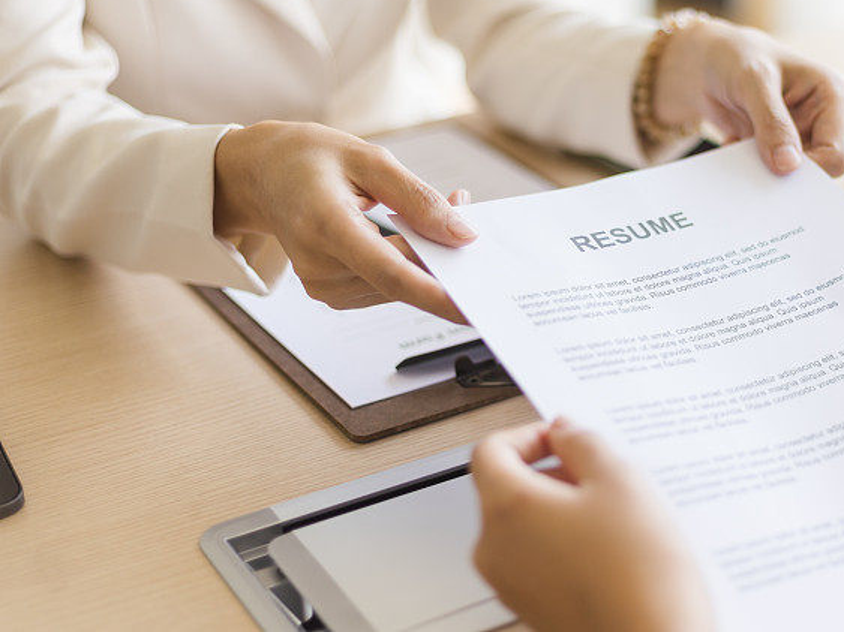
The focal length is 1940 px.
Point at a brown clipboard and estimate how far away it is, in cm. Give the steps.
Location: (432, 394)
Opposite edges: (321, 409), (564, 155)
Size in pixels = sqrt((564 - 321)^2 + (409 - 155)^2) = 352 px
True size: about 17.5 cm
Depth = focal length * true size / size in pixels = 1940 * 17.5 / 352 = 96.4 cm
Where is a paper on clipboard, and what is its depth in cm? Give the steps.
Location: (390, 325)
Opposite edges: (321, 379), (486, 146)
Size in pixels = sqrt((486 - 321)^2 + (379 - 146)^2) = 286 px
True size: about 15.1 cm
Depth = focal length * true size / size in pixels = 1940 * 15.1 / 286 = 102.4 cm
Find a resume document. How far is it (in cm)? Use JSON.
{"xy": [804, 402], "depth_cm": 85.5}
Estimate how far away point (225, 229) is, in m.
1.016
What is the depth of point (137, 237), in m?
1.028
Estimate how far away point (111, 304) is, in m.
1.056
